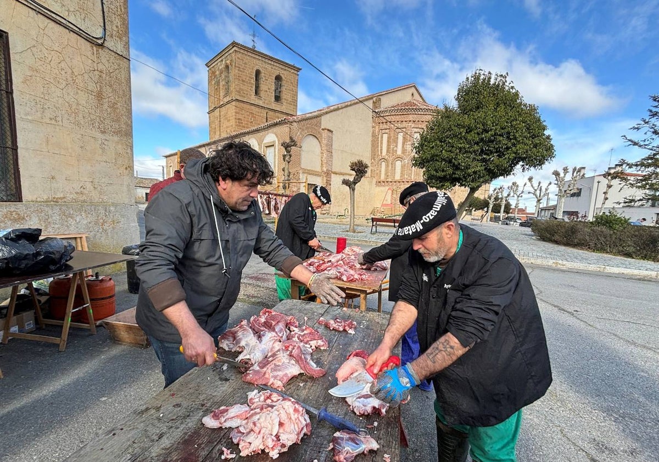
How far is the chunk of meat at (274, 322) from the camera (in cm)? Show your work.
Opposite edges: (251, 317), (297, 328)
Actual size ≈ 37.3 cm
Size in pixels = sqrt((297 - 251)^2 + (328 - 317)^2) = 47 px
Focal length ≈ 310 px
Depth = focal length * actual size / size in pixels = 310 * 37.3 / 47 = 246.0 cm
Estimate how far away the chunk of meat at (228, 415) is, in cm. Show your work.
Opposite edges: (201, 421), (248, 413)
Actual size ≈ 22.3 cm
Size in pixels = sqrt((248 - 201)^2 + (421 - 413)^2) = 48 px
Depth = focal length * actual size / size in pixels = 310 * 22.3 / 48 = 144.0 cm
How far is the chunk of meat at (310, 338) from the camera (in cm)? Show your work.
Opposite edges: (293, 330), (328, 347)
Actual size ≈ 28.3 cm
Size in pixels = sqrt((328 - 293)^2 + (347 - 330)^2) = 39 px
Depth = focal length * actual size / size in pixels = 310 * 28.3 / 39 = 224.9 cm
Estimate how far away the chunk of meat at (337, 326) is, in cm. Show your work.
Opposite edges: (317, 321), (355, 327)
Actual size ≈ 32.3 cm
Size in pixels = sqrt((355 - 317)^2 + (327 - 321)^2) = 38 px
Depth = focal length * actual size / size in pixels = 310 * 32.3 / 38 = 263.5 cm
